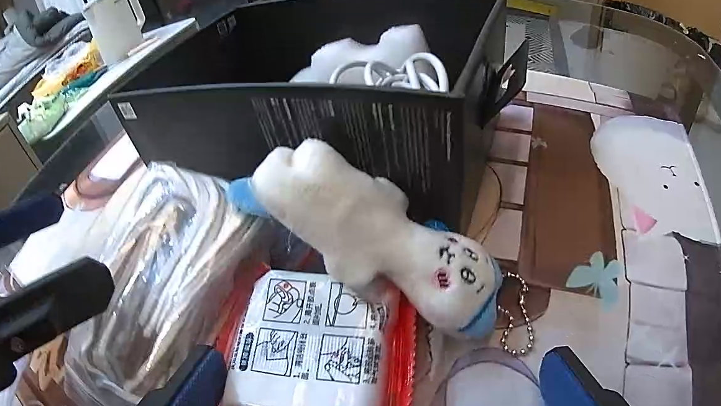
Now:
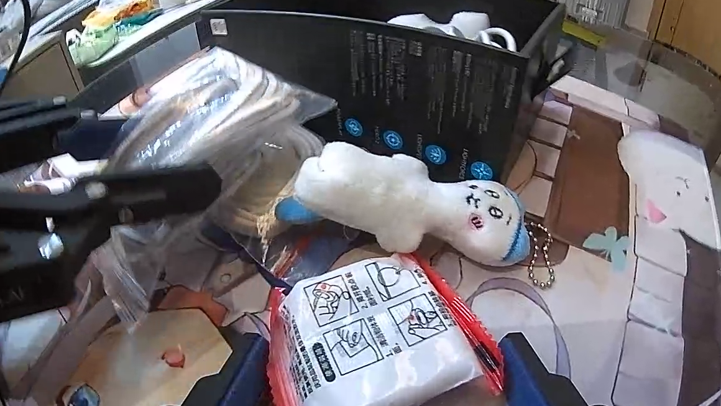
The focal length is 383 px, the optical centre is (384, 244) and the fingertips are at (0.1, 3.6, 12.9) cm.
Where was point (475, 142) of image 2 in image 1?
[421, 200]
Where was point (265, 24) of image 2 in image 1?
[169, 103]
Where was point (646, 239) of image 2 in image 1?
[637, 256]
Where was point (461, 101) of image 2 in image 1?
[394, 159]
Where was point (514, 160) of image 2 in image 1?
[474, 196]
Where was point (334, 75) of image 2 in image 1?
[256, 149]
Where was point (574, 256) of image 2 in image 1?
[557, 302]
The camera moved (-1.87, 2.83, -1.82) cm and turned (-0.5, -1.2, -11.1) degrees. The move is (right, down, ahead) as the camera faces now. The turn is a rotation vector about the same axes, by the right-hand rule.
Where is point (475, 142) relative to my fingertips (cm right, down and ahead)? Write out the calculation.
Match in image 1: (421, 200)
Lens distortion: too large to triangulate
Depth: about 14.6 cm
Right of the camera: about 3.6 cm
Down from the camera: about -4.1 cm
From the fingertips = (right, down, depth) - fingertips = (3.6, -4.1, 14.6) - (0.1, 3.6, 12.9) = (3.5, -7.7, 1.7) cm
Between the fingers? no
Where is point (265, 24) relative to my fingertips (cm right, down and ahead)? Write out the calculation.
Match in image 1: (169, 103)
Lens distortion: too large to triangulate
Depth: about 15.3 cm
Right of the camera: about -5.6 cm
Down from the camera: about -10.4 cm
From the fingertips = (right, down, depth) - fingertips = (-5.6, -10.4, 15.3) - (0.1, 3.6, 12.9) = (-5.7, -14.0, 2.4) cm
Between the fingers? no
